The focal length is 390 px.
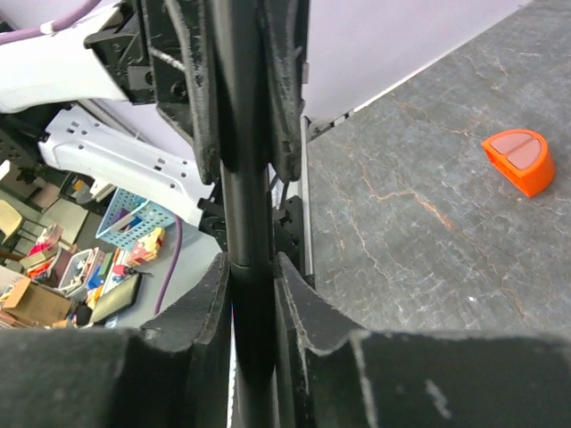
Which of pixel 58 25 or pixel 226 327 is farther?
pixel 58 25

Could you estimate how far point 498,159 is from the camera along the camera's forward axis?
0.374 m

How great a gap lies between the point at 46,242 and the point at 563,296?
380.4 cm

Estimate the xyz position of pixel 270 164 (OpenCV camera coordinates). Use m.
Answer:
(-0.004, -0.014, 0.112)

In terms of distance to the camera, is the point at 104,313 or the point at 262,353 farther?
the point at 104,313

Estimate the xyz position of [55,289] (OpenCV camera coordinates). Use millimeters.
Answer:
(-1923, 631, 3077)

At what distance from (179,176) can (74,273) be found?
3.166 m

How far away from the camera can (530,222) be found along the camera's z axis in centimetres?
35.4

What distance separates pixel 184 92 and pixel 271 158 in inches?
2.48

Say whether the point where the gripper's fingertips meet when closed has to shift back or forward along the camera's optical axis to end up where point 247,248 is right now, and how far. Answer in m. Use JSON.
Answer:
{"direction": "back", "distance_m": 0.032}

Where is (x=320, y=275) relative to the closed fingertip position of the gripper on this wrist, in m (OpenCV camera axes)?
(0.055, 0.058, 0.325)

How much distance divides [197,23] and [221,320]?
7.7cm

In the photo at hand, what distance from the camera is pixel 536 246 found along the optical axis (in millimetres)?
338

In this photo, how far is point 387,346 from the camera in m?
0.034

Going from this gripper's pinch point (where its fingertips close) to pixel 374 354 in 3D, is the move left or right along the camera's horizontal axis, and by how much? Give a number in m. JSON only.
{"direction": "right", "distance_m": 0.020}

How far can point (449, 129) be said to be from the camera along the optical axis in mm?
482

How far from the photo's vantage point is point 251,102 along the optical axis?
0.105m

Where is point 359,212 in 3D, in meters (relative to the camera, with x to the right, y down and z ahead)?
(0.092, -0.002, 0.495)

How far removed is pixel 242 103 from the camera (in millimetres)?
104

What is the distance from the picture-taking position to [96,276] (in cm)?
267.7

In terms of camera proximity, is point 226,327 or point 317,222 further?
point 317,222

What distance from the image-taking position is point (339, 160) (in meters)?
0.585

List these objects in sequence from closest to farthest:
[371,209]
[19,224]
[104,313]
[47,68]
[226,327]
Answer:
[226,327] → [47,68] → [371,209] → [104,313] → [19,224]

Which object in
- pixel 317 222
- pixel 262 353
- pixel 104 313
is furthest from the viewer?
pixel 104 313

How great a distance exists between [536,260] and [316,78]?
1.529 ft

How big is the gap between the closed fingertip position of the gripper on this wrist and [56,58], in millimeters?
261

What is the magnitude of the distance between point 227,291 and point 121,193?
936mm
